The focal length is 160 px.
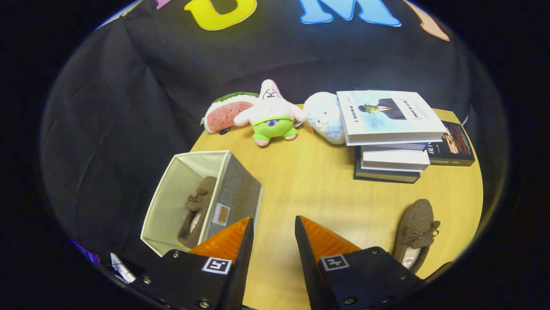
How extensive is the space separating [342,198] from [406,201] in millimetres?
169

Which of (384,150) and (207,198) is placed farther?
(207,198)

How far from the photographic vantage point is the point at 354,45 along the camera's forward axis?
14.42 inches

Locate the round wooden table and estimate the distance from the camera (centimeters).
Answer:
(319,183), 38.0 centimeters

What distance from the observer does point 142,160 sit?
28.95 inches

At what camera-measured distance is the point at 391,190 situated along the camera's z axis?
0.980ft

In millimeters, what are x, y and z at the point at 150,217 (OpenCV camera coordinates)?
(-289, 167, 260)

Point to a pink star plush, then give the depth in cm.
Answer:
(273,113), 45.1 cm

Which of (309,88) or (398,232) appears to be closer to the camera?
(398,232)

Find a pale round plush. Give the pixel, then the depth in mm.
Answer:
[326, 115], 399 mm

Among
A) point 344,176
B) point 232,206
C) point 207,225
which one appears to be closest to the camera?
point 207,225

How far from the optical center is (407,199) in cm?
26.5

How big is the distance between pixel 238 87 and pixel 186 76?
32.7 centimetres

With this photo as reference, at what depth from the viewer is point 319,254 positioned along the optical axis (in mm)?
79

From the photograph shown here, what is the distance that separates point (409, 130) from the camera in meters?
0.231

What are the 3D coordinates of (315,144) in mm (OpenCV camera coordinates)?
(121, -35, 471)

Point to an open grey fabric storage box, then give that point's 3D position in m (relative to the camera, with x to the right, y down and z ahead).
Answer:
(238,188), at (-0.072, 0.076, 0.307)

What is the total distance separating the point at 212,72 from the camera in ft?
1.985

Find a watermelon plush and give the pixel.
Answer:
[226, 113]

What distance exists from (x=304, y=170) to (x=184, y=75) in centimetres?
80.2

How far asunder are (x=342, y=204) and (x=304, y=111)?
12.69 inches

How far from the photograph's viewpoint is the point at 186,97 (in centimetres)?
78.8
